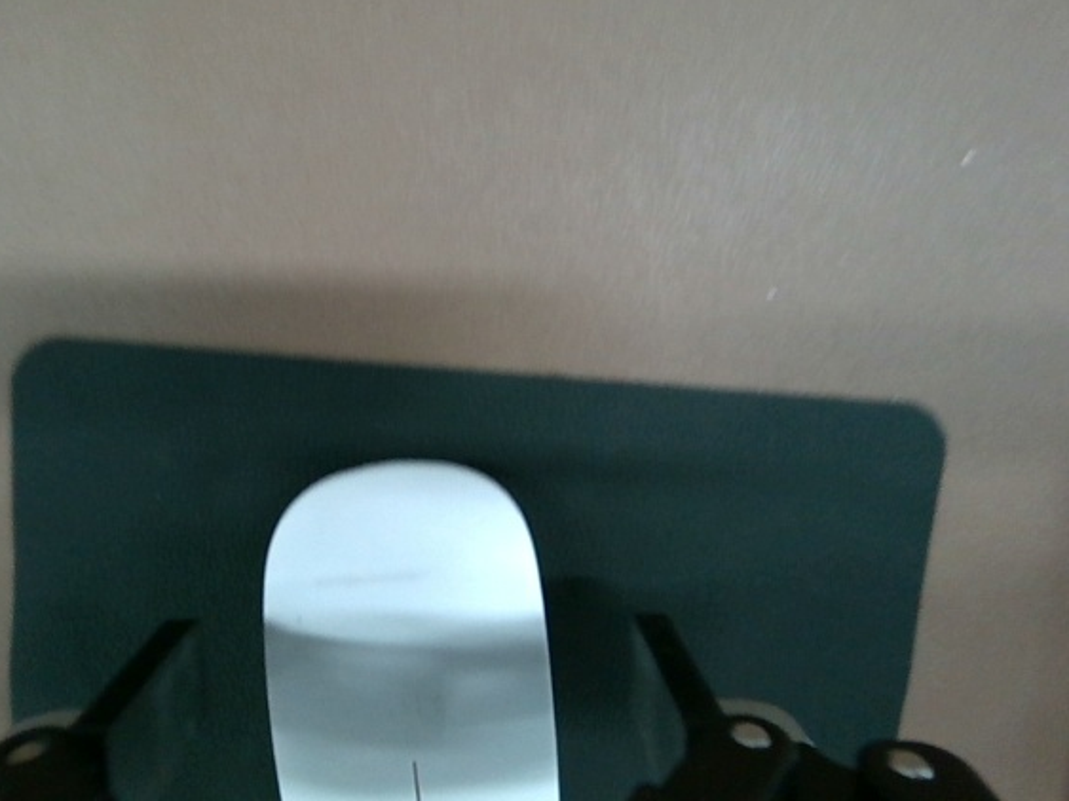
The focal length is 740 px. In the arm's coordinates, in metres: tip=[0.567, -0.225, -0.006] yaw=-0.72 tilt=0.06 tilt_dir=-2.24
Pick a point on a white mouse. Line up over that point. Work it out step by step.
White mouse: pixel (405, 610)
Where the gripper would land: (421, 631)
Gap right in the picture ≈ -0.002 m
Gap up in the picture ≈ 0.011 m
Picture right, in the arm's axes = (cos(yaw), sin(yaw)) = (cos(-0.72), sin(-0.72)) = (0.752, -0.659)
Picture up, in the arm's axes = (-sin(yaw), cos(yaw)) = (0.659, 0.752)
Move = gap right * picture right + gap up * picture up = -0.002 * (0.752, -0.659) + 0.011 * (0.659, 0.752) = (0.006, 0.010) m
Goal = tip + move = (0.567, -0.225) + (0.006, 0.010) = (0.573, -0.215) m
Distance to move = sqrt(0.006^2 + 0.010^2) = 0.012 m
Lined up to begin with (within 0.02 m)? 0.012 < 0.02, so yes
